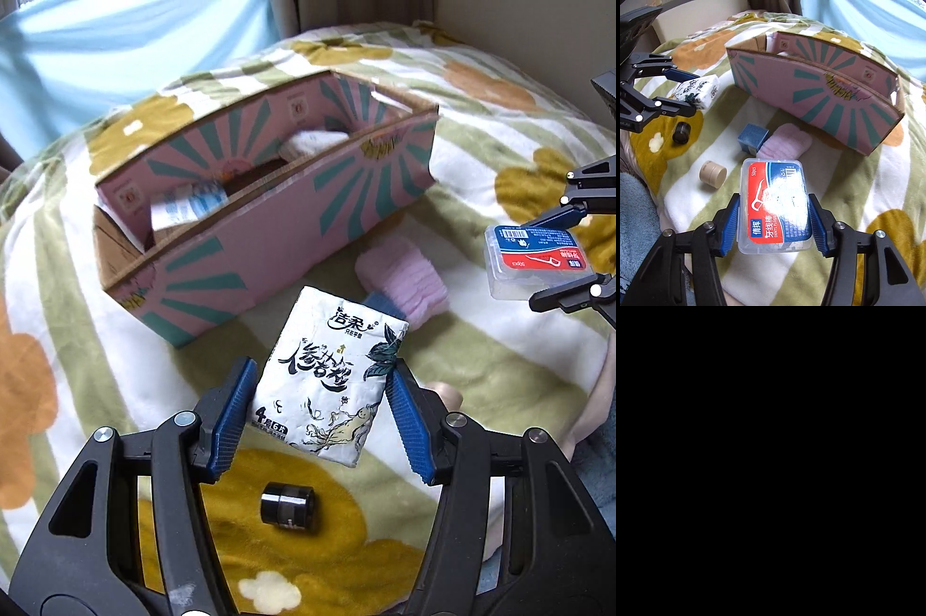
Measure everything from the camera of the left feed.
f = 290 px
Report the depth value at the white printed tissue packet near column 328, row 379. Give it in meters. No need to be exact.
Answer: 0.11 meters
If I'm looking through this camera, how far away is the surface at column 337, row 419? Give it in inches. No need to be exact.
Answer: 4 inches
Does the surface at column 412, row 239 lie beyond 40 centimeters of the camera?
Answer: No
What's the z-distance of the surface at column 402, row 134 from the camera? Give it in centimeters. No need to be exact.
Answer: 20 centimeters
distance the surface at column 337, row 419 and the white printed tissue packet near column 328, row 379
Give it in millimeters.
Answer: 15 millimeters
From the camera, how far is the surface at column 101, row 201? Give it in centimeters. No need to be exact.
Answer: 22 centimeters
